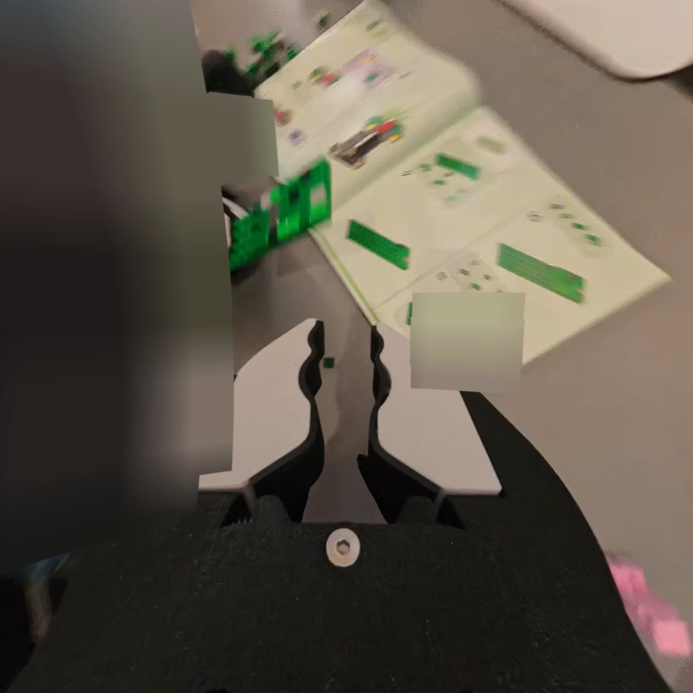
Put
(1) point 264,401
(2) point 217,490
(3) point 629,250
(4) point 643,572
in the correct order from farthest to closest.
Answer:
(3) point 629,250 > (4) point 643,572 > (1) point 264,401 > (2) point 217,490

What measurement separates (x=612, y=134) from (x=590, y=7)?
117 mm

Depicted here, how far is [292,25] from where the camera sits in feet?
1.07

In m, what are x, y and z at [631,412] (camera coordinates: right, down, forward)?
(0.181, 0.042, 0.185)

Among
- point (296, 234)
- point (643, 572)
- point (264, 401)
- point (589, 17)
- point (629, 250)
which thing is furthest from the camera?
point (589, 17)

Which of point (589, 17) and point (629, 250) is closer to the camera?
point (629, 250)

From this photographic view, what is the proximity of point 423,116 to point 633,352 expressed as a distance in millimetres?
239

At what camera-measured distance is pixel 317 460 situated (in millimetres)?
78

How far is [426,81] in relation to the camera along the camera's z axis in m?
0.25

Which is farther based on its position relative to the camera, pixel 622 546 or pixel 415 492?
pixel 622 546

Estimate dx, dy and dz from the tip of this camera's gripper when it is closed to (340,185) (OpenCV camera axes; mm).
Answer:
(-5, -133, 115)

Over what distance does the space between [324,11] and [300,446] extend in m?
0.46

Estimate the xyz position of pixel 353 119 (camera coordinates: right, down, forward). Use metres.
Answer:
(0.006, -0.210, 0.268)

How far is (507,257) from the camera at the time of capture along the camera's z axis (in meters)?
0.22

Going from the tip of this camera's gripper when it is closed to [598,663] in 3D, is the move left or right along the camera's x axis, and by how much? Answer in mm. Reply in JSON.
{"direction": "right", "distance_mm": 33}

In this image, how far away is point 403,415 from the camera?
80 mm

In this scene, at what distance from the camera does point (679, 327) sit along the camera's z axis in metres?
0.19

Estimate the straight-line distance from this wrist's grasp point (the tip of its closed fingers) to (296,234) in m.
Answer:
0.05

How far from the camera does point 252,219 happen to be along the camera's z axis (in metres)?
0.17

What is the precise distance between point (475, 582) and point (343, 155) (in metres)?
0.30

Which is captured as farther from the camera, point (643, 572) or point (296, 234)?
point (643, 572)

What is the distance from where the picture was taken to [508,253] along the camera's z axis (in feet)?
0.72

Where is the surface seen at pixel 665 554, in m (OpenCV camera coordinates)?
(0.184, 0.120, 0.168)

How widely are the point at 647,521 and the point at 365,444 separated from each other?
0.572 feet

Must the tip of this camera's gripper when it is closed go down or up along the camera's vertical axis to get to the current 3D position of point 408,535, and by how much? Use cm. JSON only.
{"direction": "down", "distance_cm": 4.3}

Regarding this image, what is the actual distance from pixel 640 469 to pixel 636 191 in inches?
7.44

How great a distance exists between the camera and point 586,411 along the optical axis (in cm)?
19.1
